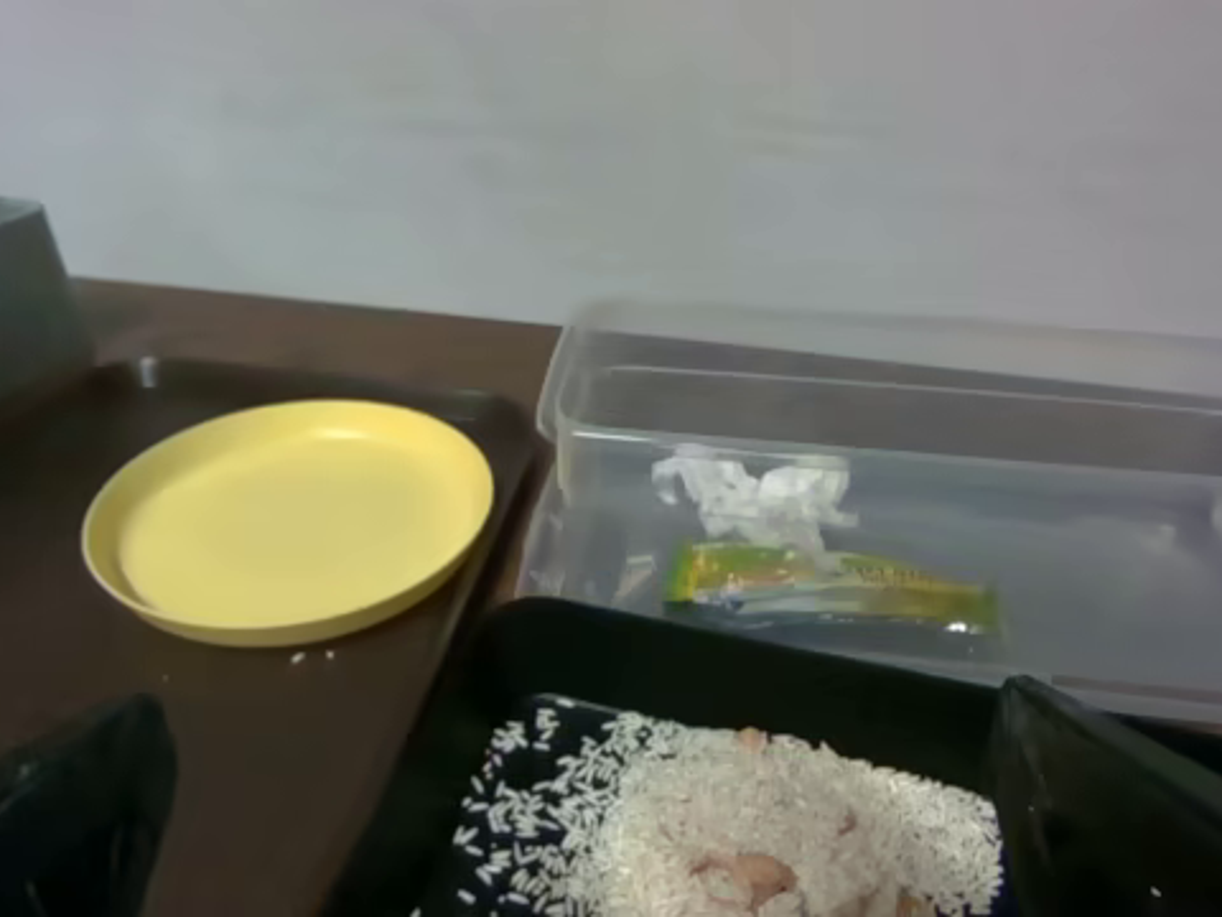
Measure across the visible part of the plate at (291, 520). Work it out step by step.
Actual size ~ 18.0 cm
Edge pixels: (85, 558), (491, 490)
Size in pixels = sqrt((491 - 85)**2 + (558 - 490)**2) = 412 px
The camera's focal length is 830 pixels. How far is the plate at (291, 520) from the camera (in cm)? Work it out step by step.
Distance from the camera = focal length * actual size / size in pixels = 830 * 18.0 / 412 = 36.3 cm
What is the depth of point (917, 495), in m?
0.419
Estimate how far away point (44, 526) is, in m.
0.395
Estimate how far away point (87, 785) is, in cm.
8.1
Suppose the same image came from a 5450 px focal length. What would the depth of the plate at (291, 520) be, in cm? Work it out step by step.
Distance from the camera = focal length * actual size / size in pixels = 5450 * 18.0 / 412 = 238.1 cm
